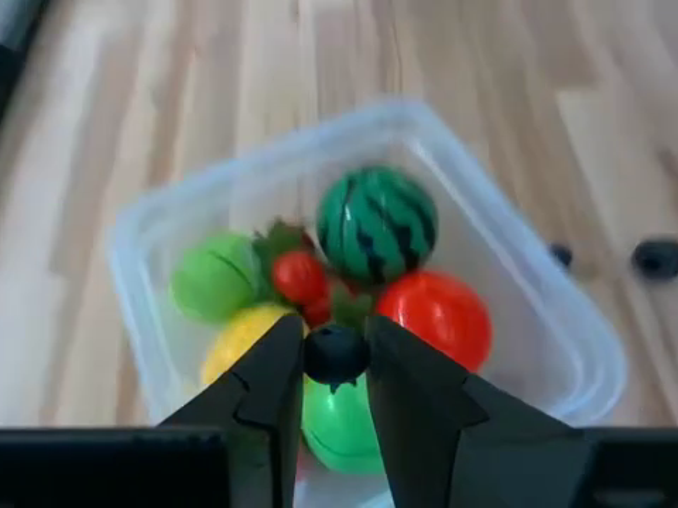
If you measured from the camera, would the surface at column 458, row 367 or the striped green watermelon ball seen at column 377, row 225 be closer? The surface at column 458, row 367.
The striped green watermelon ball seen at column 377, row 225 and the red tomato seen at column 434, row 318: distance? 0.049 m.
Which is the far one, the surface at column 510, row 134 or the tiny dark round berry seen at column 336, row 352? The surface at column 510, row 134.
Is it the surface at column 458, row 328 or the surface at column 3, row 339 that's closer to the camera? The surface at column 458, row 328.
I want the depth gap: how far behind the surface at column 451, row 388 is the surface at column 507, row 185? 0.224 m.
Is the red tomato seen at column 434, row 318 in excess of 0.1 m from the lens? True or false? True.
